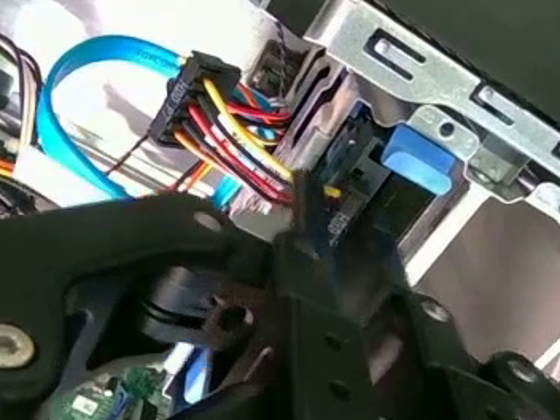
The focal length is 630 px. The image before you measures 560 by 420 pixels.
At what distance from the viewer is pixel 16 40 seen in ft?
0.964

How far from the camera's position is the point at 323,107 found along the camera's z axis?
0.171 metres

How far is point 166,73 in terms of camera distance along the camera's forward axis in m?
0.185

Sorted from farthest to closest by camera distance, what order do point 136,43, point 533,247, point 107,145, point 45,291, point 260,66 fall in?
point 107,145, point 260,66, point 533,247, point 136,43, point 45,291

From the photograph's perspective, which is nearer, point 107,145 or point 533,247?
point 533,247

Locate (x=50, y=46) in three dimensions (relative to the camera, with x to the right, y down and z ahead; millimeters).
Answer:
(-105, -74, 295)

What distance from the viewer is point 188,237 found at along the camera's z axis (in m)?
0.107

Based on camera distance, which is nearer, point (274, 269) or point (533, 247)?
point (274, 269)

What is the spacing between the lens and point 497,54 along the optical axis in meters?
0.120

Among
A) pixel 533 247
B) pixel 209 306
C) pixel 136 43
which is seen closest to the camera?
pixel 209 306

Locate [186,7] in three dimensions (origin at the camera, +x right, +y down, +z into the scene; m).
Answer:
(-0.041, -0.089, 0.284)

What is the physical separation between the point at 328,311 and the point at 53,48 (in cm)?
24.3

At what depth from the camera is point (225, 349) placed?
0.111 m

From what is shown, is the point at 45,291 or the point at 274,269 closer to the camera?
the point at 45,291

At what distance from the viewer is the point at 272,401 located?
0.273ft

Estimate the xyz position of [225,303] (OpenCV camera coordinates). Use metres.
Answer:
(-0.010, 0.016, 0.110)

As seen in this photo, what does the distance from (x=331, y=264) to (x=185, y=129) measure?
0.212 feet

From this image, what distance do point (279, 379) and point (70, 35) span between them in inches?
9.86

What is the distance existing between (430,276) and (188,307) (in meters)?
0.202

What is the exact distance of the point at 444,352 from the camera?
0.112m

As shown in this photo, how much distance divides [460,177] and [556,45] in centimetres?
4.0

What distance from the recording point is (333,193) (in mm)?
155

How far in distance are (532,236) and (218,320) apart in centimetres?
14.8
